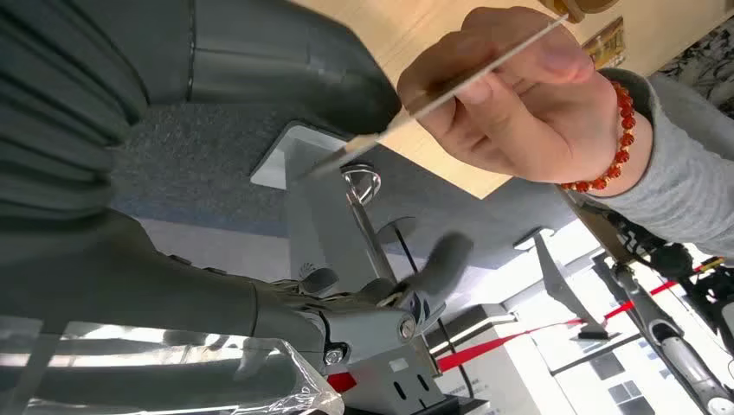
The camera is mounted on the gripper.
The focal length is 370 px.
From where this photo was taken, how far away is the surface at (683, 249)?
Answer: It's 143.9 centimetres away.
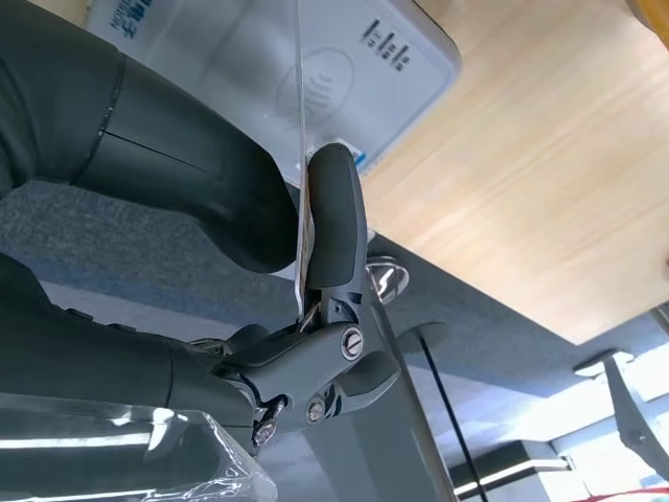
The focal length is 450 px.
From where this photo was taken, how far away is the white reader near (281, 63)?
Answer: It's 16.2 centimetres away.
